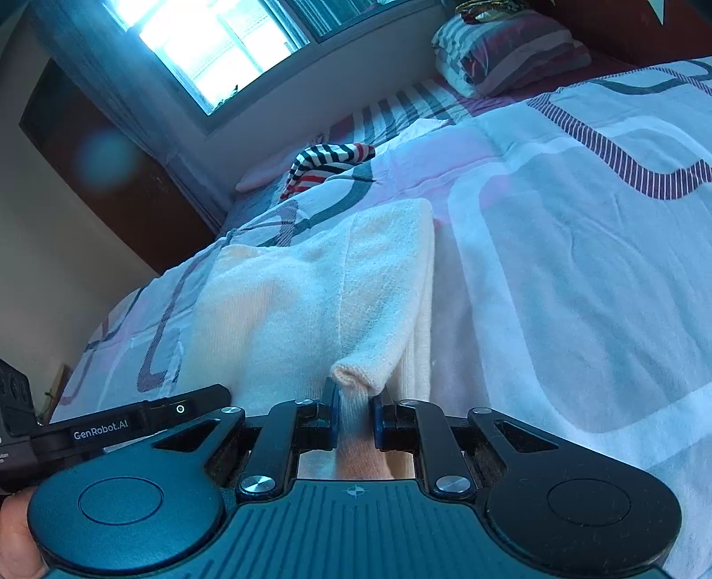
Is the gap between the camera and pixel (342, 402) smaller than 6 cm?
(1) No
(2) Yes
1

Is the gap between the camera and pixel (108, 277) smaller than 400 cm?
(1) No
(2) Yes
2

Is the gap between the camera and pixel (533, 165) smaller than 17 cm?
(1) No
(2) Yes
1

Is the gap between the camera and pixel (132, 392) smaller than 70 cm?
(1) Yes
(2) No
1

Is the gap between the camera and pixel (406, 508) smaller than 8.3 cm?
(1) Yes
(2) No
1

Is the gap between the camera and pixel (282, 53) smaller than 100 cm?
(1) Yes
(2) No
2

